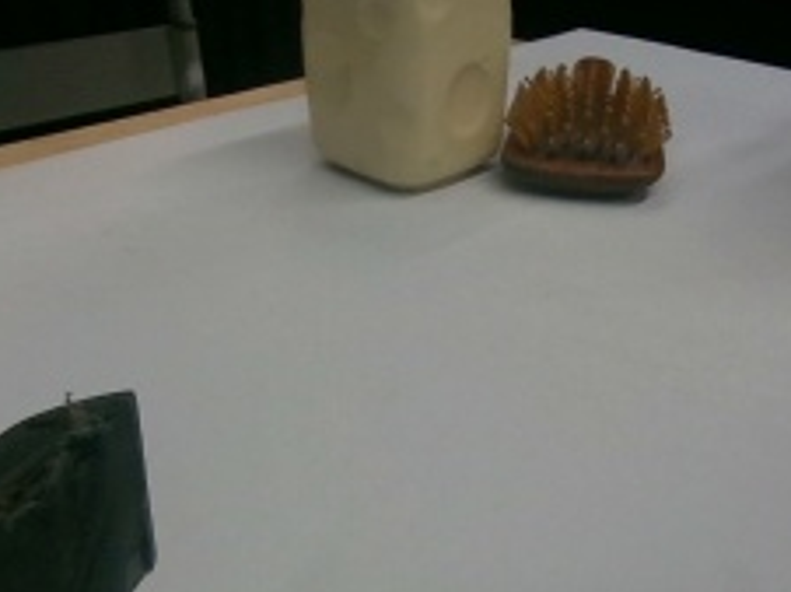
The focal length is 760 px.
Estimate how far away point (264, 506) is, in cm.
20.3
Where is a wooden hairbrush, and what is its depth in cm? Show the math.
Position in the image: (589, 113)
Opposite edges: (508, 117), (669, 133)
Size in pixels = √((669 - 508)² + (133 - 117)²) = 162 px
Actual size ≈ 8.6 cm
Distance = focal length × actual size / size in pixels = 760 × 8.6 / 162 = 40.3 cm
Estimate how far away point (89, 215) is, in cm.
34.8
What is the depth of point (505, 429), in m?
0.233
